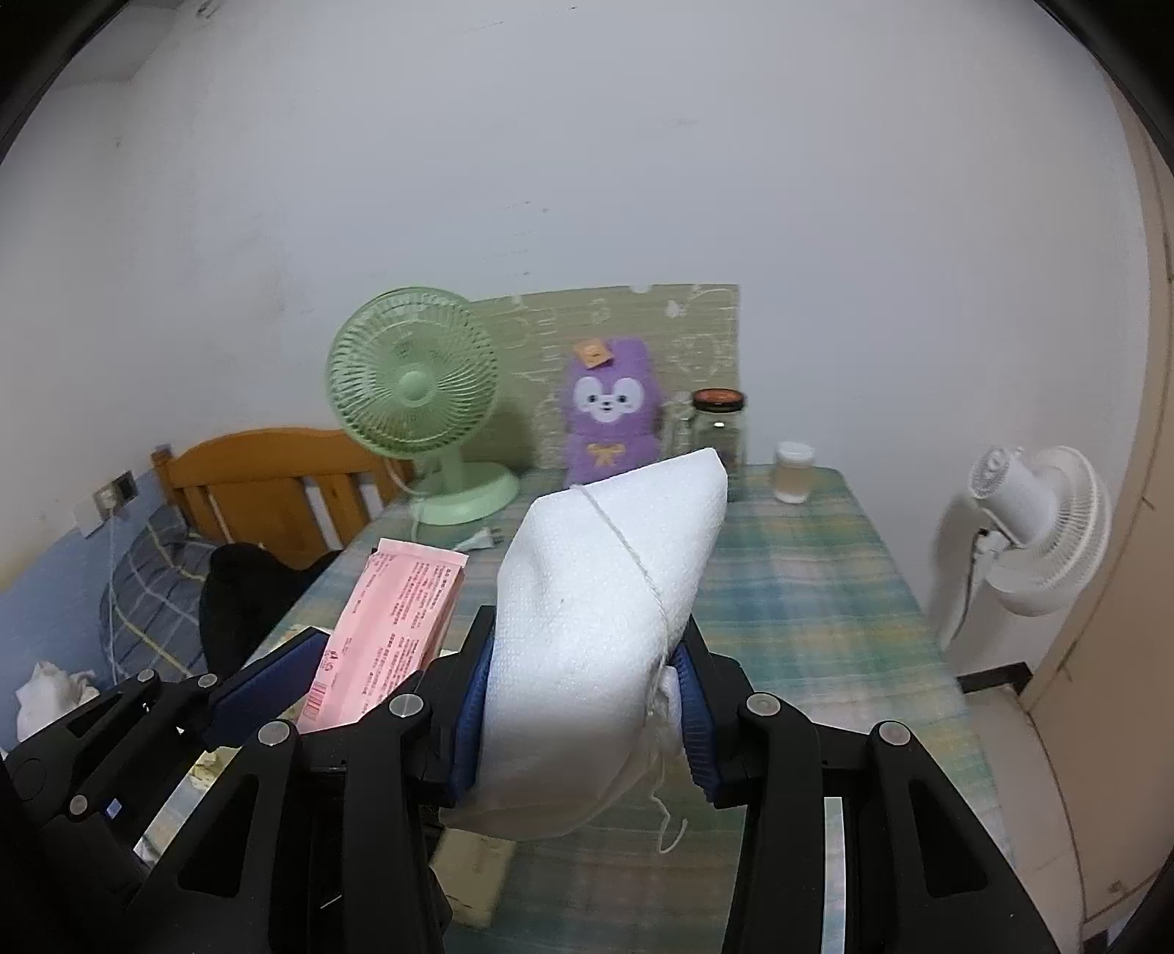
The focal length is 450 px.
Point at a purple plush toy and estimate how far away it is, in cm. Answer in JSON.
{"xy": [613, 398], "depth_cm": 58.6}
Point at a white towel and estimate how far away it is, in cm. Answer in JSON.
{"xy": [601, 568], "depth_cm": 9.4}
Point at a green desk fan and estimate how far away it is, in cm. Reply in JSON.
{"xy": [413, 376], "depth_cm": 46.7}
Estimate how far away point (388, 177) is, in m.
0.525
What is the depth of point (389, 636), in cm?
13.1
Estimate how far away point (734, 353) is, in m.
0.603
